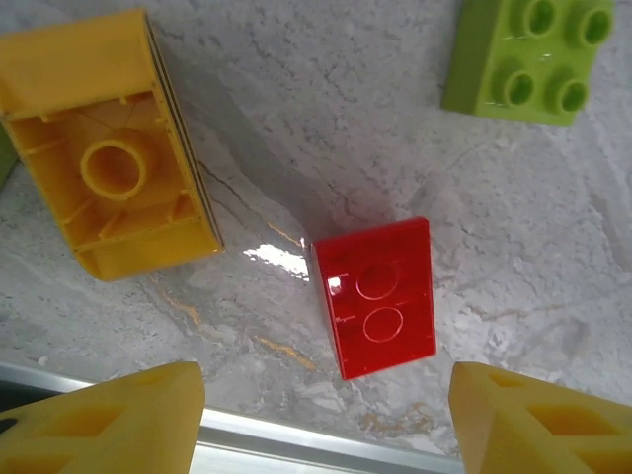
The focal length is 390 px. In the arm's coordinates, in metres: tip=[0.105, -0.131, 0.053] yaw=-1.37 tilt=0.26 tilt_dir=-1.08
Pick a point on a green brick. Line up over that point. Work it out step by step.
Green brick: pixel (523, 54)
Going straight down, the gripper lands at: (294, 294)
Offset right in the picture ≈ 0.057 m
Offset up in the picture ≈ 0.074 m
Picture right, in the arm's axes = (cos(yaw), sin(yaw)) = (cos(-1.37), sin(-1.37)) = (0.199, -0.980)
Picture up, in the arm's axes = (-sin(yaw), cos(yaw)) = (0.980, 0.199)
Move = offset right × picture right + offset up × picture up = 0.057 × (0.199, -0.980) + 0.074 × (0.980, 0.199) = (0.084, -0.041) m
New position = tip + move = (0.105, -0.131) + (0.084, -0.041) = (0.189, -0.172) m
Length of the move = √(0.084² + (-0.041)²) = 0.093 m
Lined up to begin with (within 0.02 m)? 0.093 ≥ 0.02, so no
